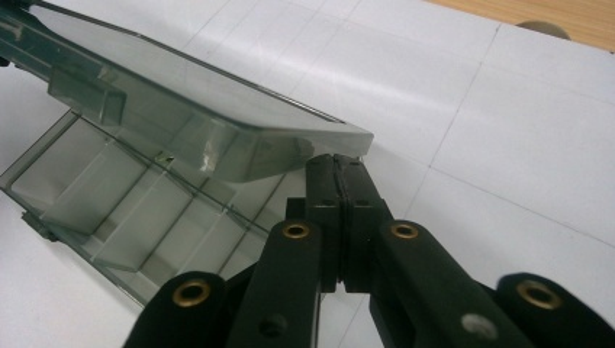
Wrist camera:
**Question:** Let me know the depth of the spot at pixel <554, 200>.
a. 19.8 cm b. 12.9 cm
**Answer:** a

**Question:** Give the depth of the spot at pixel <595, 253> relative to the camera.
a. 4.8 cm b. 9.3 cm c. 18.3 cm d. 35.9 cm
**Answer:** c

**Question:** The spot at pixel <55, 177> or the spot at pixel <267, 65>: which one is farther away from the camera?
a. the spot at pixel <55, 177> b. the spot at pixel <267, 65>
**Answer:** b

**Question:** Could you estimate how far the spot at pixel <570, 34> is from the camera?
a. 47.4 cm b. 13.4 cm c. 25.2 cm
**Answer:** c

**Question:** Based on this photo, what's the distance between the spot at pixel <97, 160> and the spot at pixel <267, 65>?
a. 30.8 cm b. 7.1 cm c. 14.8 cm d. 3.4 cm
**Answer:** c

